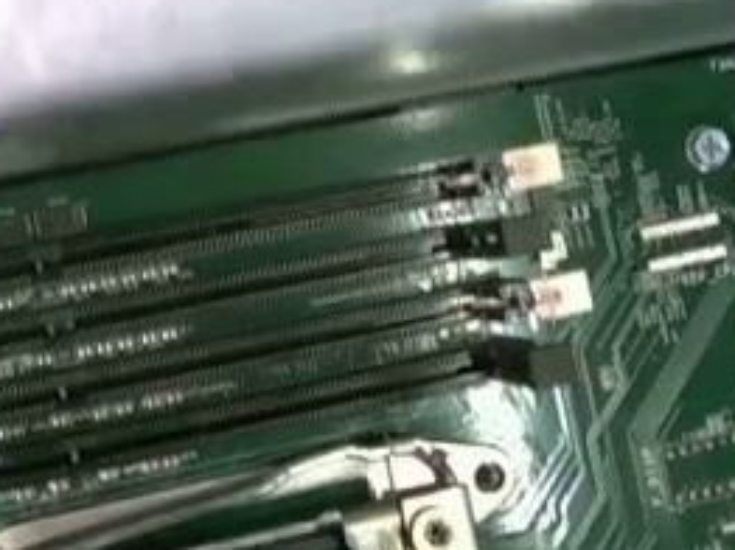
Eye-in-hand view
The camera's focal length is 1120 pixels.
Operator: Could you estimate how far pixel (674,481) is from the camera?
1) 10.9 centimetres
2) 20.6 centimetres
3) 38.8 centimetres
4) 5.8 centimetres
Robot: 2)
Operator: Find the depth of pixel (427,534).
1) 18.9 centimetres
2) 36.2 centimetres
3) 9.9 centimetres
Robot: 1)
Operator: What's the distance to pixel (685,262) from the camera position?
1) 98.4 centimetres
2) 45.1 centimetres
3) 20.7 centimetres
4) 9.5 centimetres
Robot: 3)
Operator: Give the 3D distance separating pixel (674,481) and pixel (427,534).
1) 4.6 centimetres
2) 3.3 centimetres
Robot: 1)
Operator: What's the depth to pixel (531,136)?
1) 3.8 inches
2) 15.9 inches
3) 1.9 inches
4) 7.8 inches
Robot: 4)
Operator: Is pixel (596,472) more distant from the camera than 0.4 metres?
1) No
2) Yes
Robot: 1)
